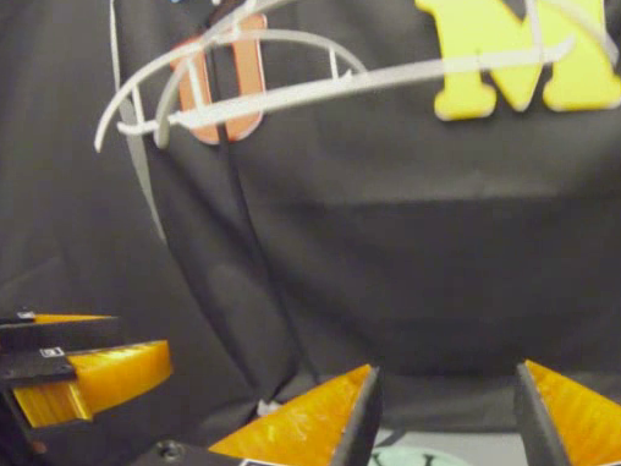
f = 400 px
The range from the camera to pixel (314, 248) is 90 cm.
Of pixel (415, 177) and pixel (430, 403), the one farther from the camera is pixel (430, 403).
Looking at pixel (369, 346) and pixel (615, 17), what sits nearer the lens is pixel (615, 17).
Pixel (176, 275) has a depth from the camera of 103 cm.
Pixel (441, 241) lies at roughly 75 cm from the camera.
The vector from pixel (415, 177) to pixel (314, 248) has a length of 30 cm.
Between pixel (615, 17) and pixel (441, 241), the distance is 60 cm.
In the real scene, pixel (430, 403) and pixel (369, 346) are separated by 30 cm, point to point.
